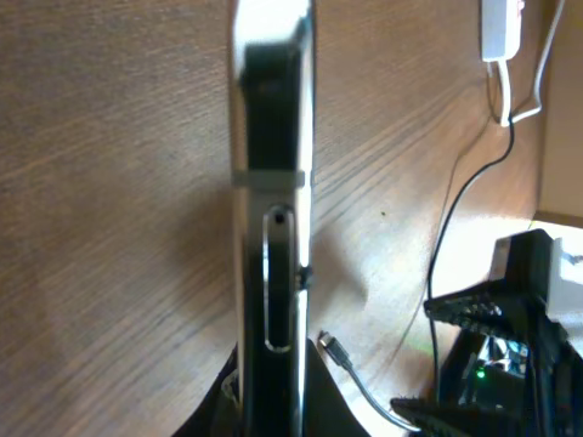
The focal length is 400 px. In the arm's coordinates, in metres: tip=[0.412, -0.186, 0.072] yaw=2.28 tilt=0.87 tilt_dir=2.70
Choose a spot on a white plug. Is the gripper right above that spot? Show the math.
White plug: at (505, 47)
Spot straight below the gripper: (121, 284)
Error right in the image ≈ 0.406 m
Error up in the image ≈ 0.171 m
Image right, in the arm's axes = (cos(yaw), sin(yaw)) = (cos(2.28), sin(2.28)) = (-0.651, 0.759)
Image up, in the arm's axes = (-sin(yaw), cos(yaw)) = (-0.759, -0.651)
Move = error right × image right + error up × image up = 0.406 × (-0.651, 0.759) + 0.171 × (-0.759, -0.651) = (-0.394, 0.197) m
Target = tip + move = (0.412, -0.186) + (-0.394, 0.197) = (0.018, 0.011) m
Distance to move = √((-0.394)² + 0.197²) = 0.441 m
Lined up (within 0.02 m)? 0.441 ≥ 0.02, so no
